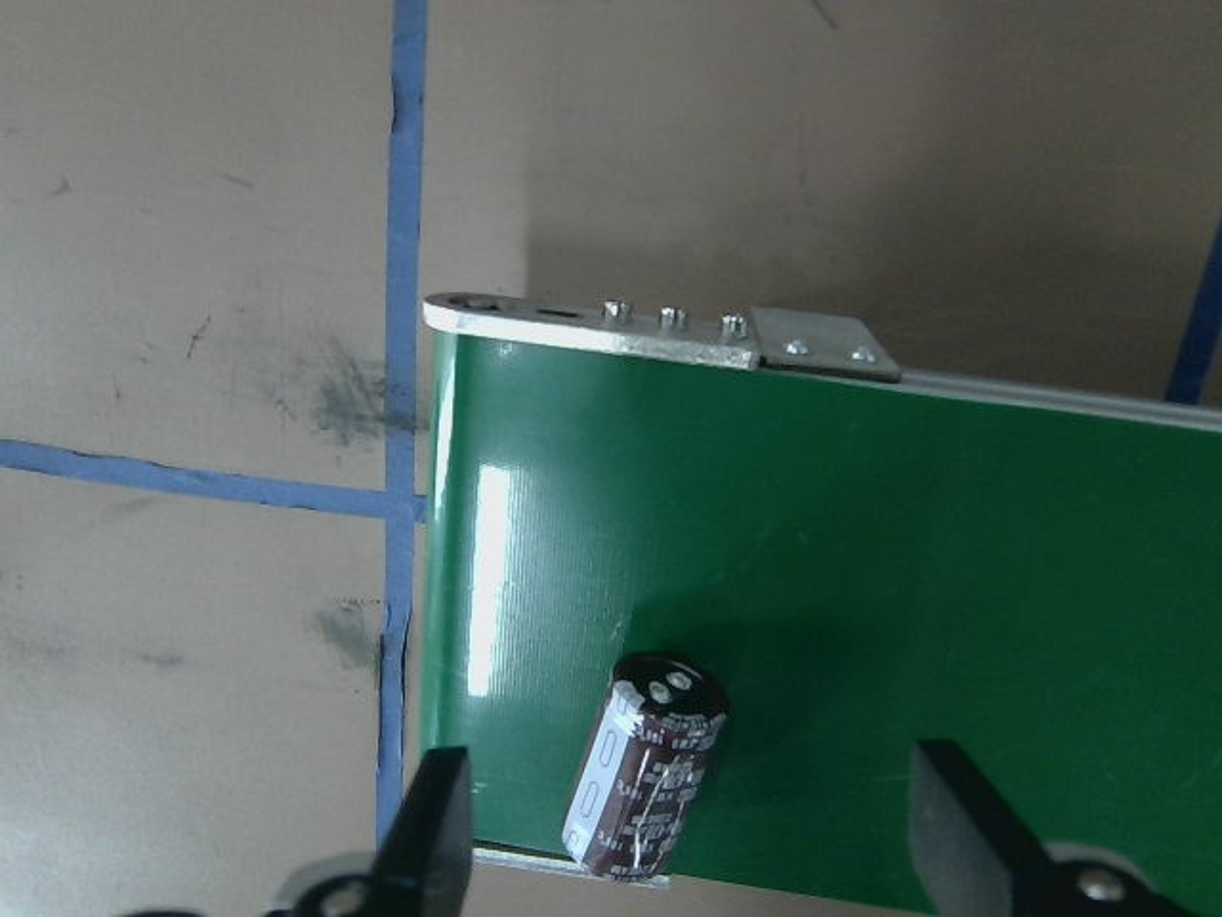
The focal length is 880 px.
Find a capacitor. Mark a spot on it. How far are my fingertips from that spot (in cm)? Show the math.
Where the fingertips would meet: at (684, 778), depth: about 16.0 cm
Capacitor: at (663, 707), depth: about 21.7 cm
Ahead = object depth - fingertip depth = 21.7 - 16.0 = 5.7 cm
Right of the fingertips: about -0.1 cm
Down from the fingertips: about 0.3 cm
Total distance = sqrt(ahead^2 + right^2 + down^2) = sqrt(5.7^2 + (-0.1)^2 + 0.3^2) = 5.7 cm
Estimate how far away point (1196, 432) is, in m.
0.204
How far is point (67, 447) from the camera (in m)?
0.313
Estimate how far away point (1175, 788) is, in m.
0.233
